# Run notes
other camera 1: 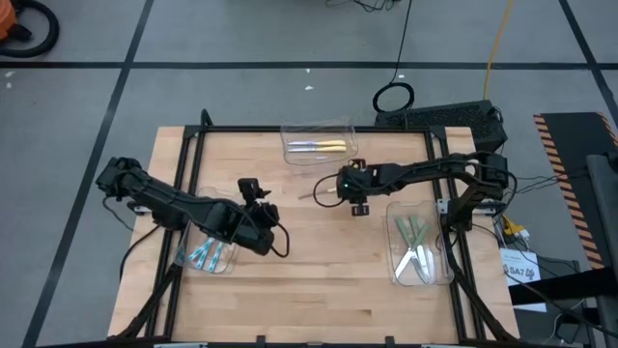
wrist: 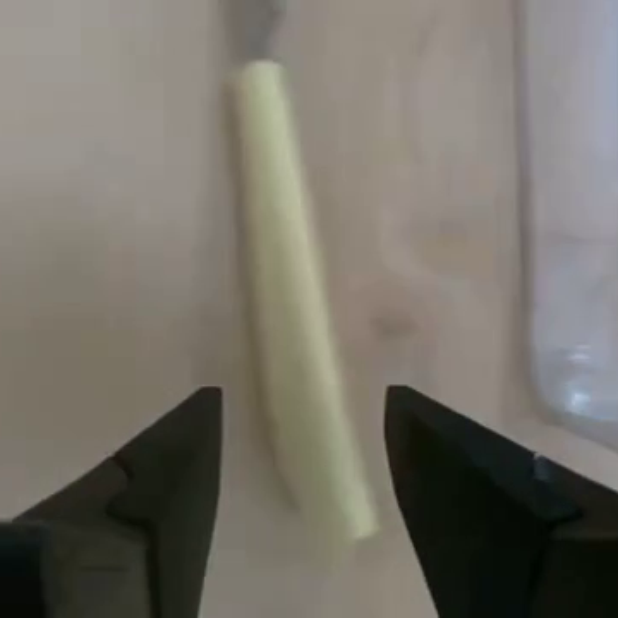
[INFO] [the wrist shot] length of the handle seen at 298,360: 5in
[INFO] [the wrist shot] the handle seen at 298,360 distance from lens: 6in
